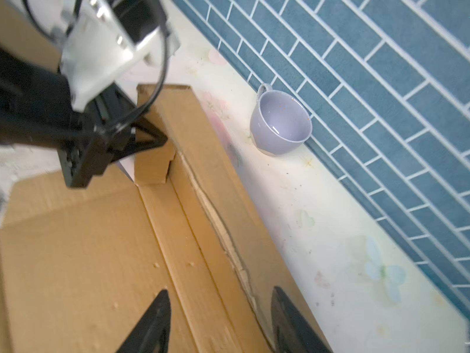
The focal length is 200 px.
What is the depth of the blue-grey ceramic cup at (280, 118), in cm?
41.0
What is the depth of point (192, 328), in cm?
25.7
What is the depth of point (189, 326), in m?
0.257
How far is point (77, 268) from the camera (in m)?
0.244
